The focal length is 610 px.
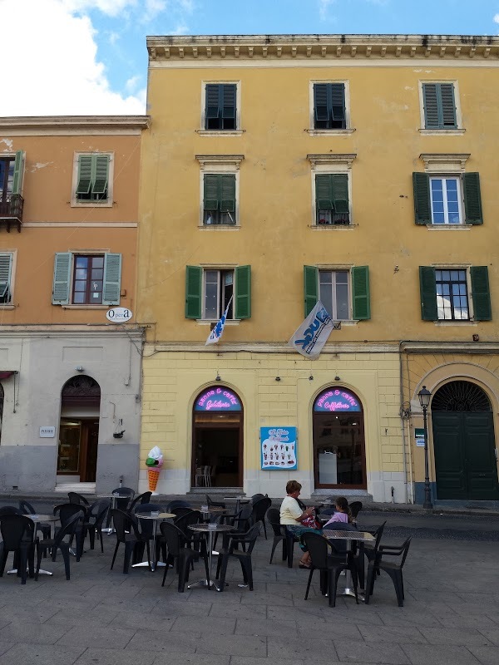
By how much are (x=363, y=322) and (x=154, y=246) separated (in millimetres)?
7372

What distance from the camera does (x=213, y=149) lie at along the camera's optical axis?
835 inches

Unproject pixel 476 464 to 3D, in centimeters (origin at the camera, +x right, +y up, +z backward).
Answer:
(707, -409, -1898)

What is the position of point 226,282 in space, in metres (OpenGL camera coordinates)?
(-0.76, 1.68, -20.41)

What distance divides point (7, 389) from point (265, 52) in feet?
47.6

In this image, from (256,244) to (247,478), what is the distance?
24.9 ft

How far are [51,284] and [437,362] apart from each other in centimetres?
1276

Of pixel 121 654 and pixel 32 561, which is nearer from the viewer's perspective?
pixel 121 654

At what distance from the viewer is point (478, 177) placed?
20594mm

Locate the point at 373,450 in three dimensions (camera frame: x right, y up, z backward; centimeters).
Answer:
(386, -368, -1909)

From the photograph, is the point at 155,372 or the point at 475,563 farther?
the point at 155,372

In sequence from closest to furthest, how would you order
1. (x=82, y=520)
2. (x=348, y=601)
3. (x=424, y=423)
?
(x=348, y=601), (x=82, y=520), (x=424, y=423)

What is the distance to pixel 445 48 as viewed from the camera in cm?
2148

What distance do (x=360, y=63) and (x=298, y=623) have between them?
19697 millimetres

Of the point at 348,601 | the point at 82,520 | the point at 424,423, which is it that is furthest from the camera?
the point at 424,423

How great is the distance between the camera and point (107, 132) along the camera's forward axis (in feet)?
69.8

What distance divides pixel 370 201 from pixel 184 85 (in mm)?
7826

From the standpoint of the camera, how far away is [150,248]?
2041 centimetres

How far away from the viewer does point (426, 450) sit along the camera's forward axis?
18.2 meters

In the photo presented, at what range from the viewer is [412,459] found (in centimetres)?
1891

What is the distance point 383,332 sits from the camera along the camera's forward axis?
19.7 metres

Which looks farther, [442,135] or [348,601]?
[442,135]

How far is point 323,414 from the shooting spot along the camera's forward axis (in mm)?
19562
